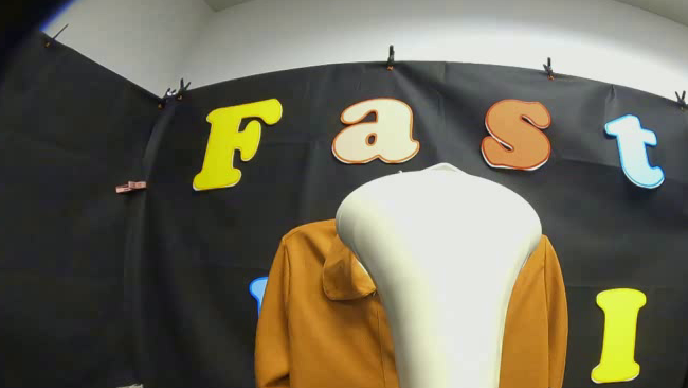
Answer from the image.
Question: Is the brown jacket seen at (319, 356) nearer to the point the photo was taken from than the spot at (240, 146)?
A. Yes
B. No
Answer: A

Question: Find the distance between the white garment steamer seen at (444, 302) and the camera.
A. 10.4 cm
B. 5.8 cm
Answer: A

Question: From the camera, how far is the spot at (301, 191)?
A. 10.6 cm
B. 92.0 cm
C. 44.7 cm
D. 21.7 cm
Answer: B

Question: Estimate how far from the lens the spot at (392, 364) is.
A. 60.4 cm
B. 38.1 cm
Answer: B

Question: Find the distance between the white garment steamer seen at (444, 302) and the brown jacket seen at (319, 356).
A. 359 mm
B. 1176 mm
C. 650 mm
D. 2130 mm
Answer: A

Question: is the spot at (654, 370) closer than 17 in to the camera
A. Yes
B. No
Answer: B

